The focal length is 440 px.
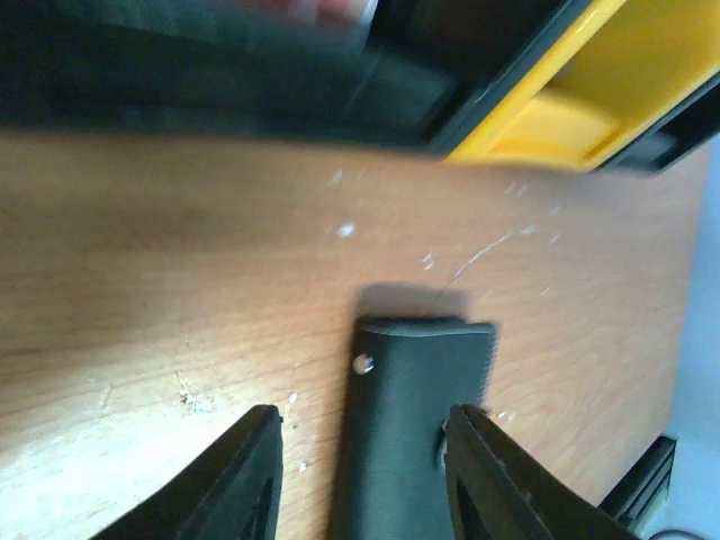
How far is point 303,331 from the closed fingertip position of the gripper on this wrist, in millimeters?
61

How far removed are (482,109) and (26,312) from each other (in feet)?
0.412

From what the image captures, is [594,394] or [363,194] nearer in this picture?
[363,194]

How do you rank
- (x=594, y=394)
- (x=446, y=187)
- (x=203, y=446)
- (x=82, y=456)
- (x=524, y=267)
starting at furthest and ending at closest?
(x=594, y=394)
(x=524, y=267)
(x=446, y=187)
(x=203, y=446)
(x=82, y=456)

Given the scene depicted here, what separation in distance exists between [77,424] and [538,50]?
0.488ft

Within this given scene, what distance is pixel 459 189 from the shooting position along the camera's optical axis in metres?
0.203

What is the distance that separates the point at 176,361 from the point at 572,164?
7.34 inches

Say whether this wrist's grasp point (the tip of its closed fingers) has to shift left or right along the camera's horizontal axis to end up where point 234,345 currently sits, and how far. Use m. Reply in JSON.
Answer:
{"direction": "left", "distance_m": 0.039}

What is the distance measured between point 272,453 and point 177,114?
0.073 meters

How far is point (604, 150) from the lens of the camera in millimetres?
202

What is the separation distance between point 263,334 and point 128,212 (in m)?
0.054

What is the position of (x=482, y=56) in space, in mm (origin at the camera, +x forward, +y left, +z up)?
(117, -34, 57)

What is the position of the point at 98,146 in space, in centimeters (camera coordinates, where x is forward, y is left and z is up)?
(10.4, 6.1, 3.0)

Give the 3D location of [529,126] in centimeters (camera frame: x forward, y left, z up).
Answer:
(15.2, -6.0, 5.0)

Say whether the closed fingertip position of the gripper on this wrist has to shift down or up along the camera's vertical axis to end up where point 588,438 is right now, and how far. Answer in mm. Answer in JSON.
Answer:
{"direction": "down", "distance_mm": 107}

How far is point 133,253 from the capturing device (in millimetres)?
112

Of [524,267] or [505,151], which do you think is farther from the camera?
[524,267]

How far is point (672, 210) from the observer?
0.472m

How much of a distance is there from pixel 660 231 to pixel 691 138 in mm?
222

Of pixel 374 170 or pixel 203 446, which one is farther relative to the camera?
pixel 374 170

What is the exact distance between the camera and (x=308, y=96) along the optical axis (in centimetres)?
9.7

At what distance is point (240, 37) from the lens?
7.8 centimetres

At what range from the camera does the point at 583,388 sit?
1.145 feet

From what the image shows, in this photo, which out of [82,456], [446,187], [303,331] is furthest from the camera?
[446,187]

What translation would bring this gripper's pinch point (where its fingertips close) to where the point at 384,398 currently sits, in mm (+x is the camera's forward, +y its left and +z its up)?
(67, -9, -12)

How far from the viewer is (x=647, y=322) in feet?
1.503

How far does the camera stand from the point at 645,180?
39.5 cm
